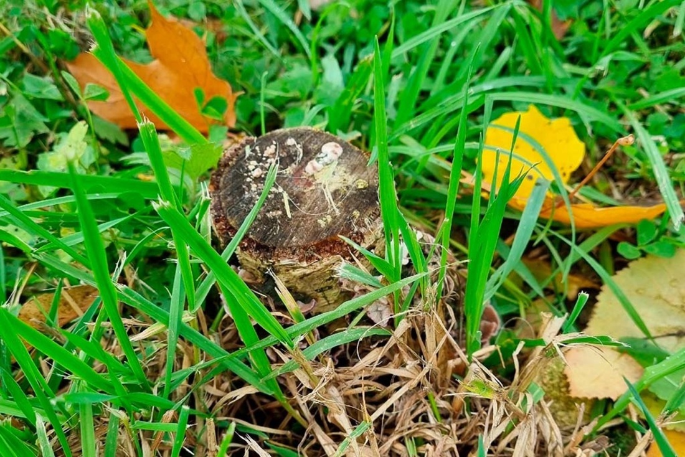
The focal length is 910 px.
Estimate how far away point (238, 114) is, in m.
0.477
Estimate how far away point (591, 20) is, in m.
0.512
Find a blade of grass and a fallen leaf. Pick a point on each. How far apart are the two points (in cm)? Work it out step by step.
Blade of grass: pixel (452, 188), depth: about 33.8 cm
Fallen leaf: pixel (557, 157), depth: about 43.9 cm
Difference across the image: about 6.6 cm
Depth difference = 43.9 - 33.8 = 10.1 cm
Distance = sqrt(difference across the image^2 + depth difference^2) = sqrt(6.6^2 + 10.1^2) = 12.1 cm
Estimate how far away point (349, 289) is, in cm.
36.2
